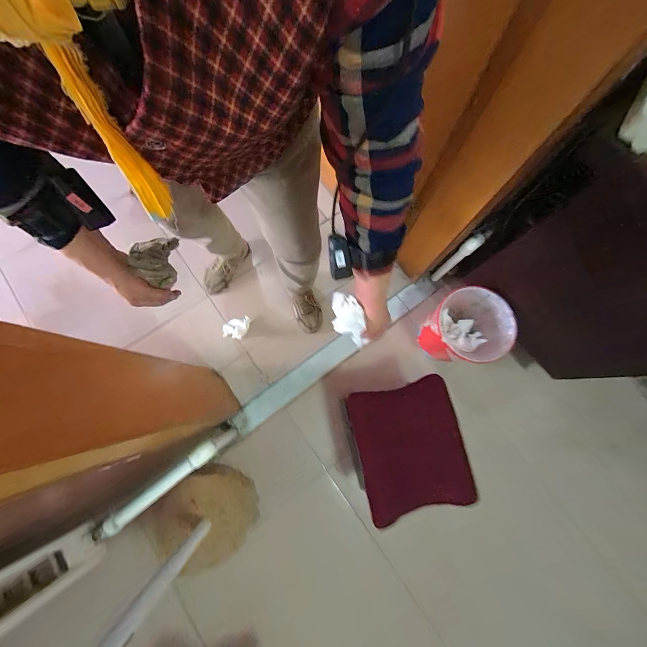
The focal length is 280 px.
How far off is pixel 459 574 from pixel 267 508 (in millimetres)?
787

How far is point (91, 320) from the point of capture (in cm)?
114.0

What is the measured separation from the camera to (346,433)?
1.038 metres

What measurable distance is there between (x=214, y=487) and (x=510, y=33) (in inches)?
50.67

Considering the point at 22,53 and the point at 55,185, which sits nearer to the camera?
the point at 22,53

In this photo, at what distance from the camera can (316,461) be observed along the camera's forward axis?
3.322ft

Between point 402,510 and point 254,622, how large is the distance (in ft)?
2.807

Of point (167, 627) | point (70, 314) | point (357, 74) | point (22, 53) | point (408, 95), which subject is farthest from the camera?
point (70, 314)

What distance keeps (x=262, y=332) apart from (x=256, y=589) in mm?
1016

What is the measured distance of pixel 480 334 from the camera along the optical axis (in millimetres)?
974

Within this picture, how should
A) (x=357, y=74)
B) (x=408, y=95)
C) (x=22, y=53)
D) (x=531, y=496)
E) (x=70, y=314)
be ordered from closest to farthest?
1. (x=22, y=53)
2. (x=357, y=74)
3. (x=408, y=95)
4. (x=531, y=496)
5. (x=70, y=314)

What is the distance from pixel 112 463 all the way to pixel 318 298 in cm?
79.8

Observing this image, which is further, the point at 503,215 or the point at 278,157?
the point at 503,215

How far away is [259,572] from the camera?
45.51 inches

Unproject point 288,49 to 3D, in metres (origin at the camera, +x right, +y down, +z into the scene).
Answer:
(-0.023, -0.176, 0.183)

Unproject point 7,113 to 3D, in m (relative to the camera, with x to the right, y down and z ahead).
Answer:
(-0.225, -0.149, 0.203)

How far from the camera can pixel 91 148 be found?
248 mm

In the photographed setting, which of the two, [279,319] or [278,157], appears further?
[279,319]

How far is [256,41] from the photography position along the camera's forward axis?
17.9 centimetres

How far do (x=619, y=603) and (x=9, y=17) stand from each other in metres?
1.610

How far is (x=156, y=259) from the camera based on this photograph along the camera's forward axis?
46.4 centimetres

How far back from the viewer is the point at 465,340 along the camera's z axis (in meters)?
1.010

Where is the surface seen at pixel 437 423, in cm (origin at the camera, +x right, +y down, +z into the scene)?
(30.3, 26.7, 75.7)
